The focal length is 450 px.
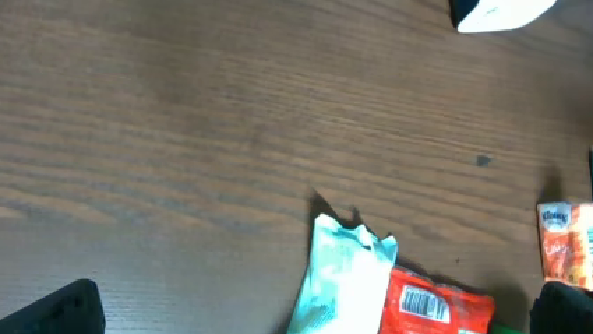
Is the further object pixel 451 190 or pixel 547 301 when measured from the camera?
pixel 451 190

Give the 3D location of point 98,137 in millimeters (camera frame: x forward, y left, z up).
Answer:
(336, 145, 22)

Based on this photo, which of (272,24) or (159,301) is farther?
(272,24)

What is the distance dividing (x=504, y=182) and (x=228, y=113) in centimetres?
27.0

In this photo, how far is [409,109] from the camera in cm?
40.9

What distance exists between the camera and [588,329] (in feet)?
0.244

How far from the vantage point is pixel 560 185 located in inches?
17.69

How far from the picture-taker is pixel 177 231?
34.6 cm

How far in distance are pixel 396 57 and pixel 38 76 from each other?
0.292 m

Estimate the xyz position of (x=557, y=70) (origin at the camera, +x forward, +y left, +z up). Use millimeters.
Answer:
(462, -276, 102)

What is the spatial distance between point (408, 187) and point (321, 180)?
8.1cm

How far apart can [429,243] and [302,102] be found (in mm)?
168

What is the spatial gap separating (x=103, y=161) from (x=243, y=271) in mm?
133

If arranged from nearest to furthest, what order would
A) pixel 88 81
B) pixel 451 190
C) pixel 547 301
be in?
1. pixel 547 301
2. pixel 88 81
3. pixel 451 190

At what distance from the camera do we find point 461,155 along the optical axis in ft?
1.378

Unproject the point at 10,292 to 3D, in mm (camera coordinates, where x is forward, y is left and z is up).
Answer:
(314, 192, -84)

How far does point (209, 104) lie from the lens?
0.360 metres

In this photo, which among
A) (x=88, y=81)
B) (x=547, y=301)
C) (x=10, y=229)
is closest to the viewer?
(x=547, y=301)

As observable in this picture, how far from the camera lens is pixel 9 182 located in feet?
1.045

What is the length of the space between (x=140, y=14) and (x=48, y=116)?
10.2cm

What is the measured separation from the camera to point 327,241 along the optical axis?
0.350 m

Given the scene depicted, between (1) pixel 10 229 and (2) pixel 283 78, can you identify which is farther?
(2) pixel 283 78

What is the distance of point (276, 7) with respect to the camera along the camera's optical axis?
1.255ft
